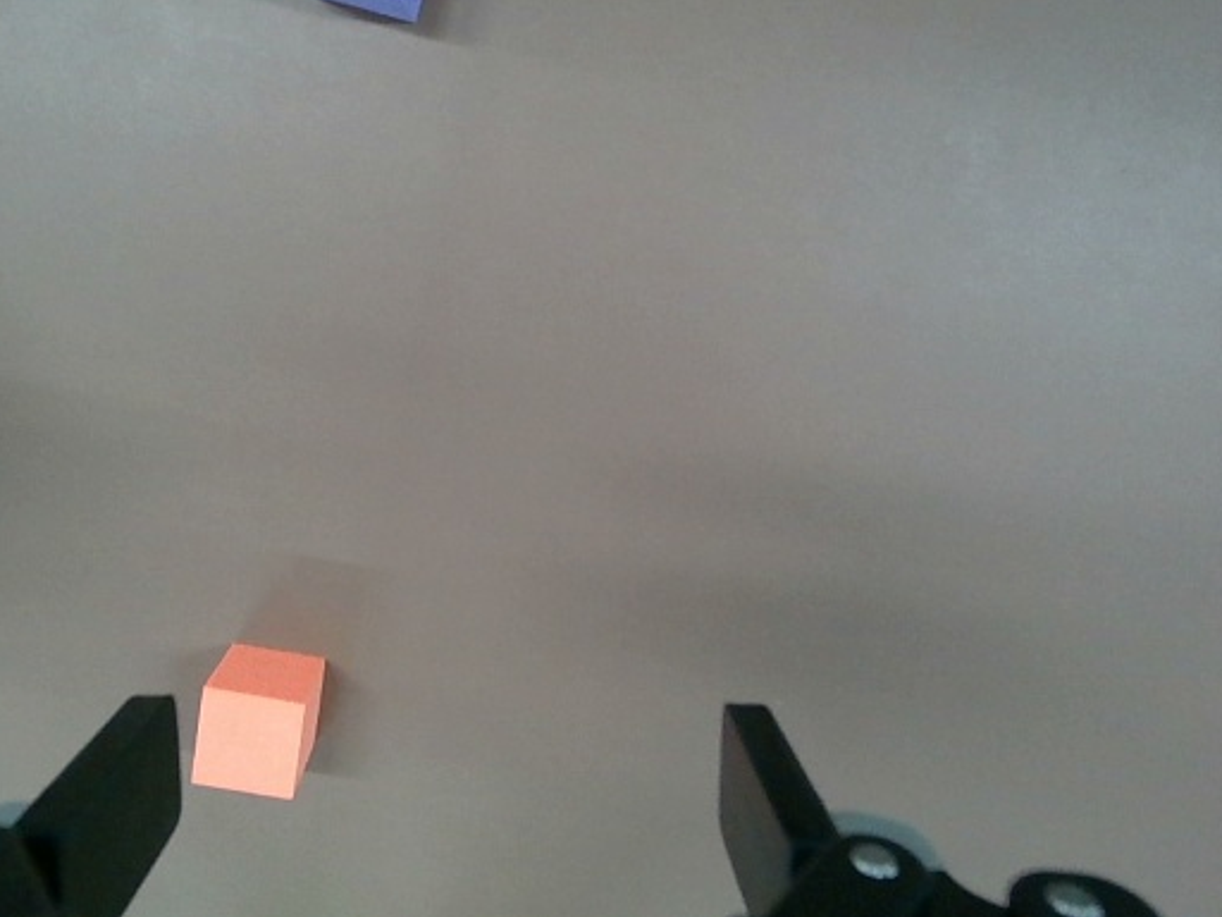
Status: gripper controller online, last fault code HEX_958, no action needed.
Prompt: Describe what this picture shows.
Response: A small orange block sits on a plain grey surface near two black gripper fingers, with part of a blue object at the top edge.

Prompt: Tell me the width of the orange block at (258, 719) in the real world. [cm] Tell me briefly.
Response: Looks like 6.8 cm.

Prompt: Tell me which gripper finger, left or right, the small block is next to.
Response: The small block is next to the left gripper finger.

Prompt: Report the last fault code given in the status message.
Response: The last fault code is HEX_958.

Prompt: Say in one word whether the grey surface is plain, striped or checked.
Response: Plain

